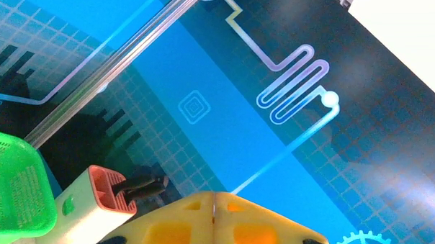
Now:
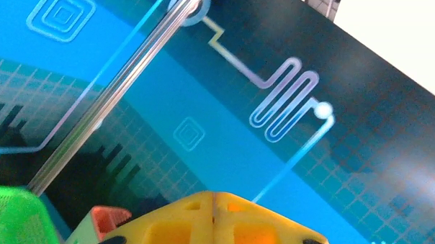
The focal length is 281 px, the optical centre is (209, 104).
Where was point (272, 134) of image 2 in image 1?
[277, 117]
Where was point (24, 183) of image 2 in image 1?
[22, 134]
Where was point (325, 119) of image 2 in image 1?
[331, 108]
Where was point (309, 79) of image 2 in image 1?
[320, 67]
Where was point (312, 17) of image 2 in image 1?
[331, 7]
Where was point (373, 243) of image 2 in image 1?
[360, 231]
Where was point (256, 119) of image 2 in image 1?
[263, 100]
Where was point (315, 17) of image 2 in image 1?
[334, 8]
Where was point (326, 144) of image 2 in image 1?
[328, 132]
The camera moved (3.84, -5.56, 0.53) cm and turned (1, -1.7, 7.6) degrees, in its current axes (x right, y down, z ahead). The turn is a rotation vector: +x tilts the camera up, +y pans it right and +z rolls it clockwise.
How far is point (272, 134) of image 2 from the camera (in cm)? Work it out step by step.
Same point in image 1: (277, 117)
Lens distortion: small
Without the rotation = (277, 117) rotated by (-1, 1.7, -7.6) degrees = (287, 112)
Disparity in y = 112 - 134 = -22 px
Pixels from centre = 112 - 104 = 8 px
Depth = (focal length * move down - pixels from centre * move ahead) / disparity = (281 * (-5.56) - 8 * 0.53) / (-22) = (-1562.36 - 4.24) / (-22) = -1566.6 / (-22) = 71.2 cm
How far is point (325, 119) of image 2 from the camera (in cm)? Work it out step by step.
Same point in image 1: (331, 108)
Lens distortion: small
Without the rotation = (331, 108) rotated by (-1, 1.7, -7.6) degrees = (341, 96)
Disparity in y = 96 - 119 = -23 px
Pixels from centre = 96 - 104 = -8 px
Depth = (focal length * move down - pixels from centre * move ahead) / disparity = (281 * (-5.56) - (-8) * 0.53) / (-23) = (-1562.36 - (-4.24)) / (-23) = -1558.12 / (-23) = 67.7 cm
